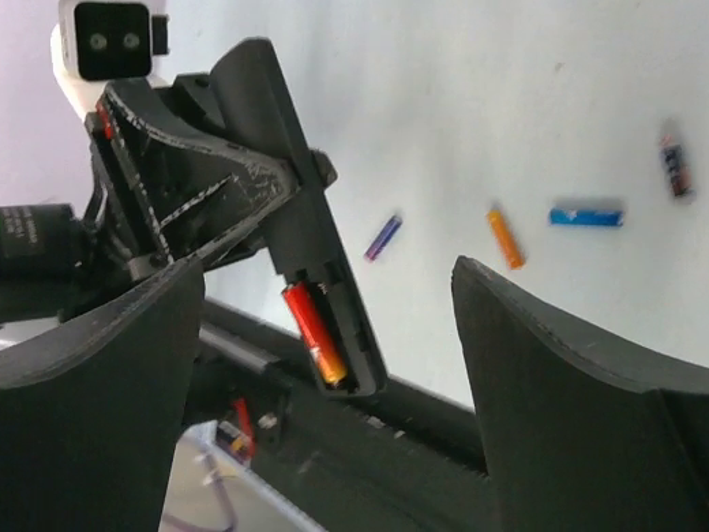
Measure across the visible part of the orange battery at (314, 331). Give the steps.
Physical size ≈ 4.4 cm
Edge pixels: (291, 285), (339, 382)
Apparent size = √((339 - 291)² + (382 - 285)²) = 108 px
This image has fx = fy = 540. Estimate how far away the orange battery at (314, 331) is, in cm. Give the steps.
Distance = focal length · physical size / apparent size = 540 · 4.4 / 108 = 22.0 cm
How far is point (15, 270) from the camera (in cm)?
27.8
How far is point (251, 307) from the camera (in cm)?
58.0
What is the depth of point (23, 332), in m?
0.32
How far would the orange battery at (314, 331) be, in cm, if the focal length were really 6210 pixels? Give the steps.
Distance = focal length · physical size / apparent size = 6210 · 4.4 / 108 = 253.0 cm
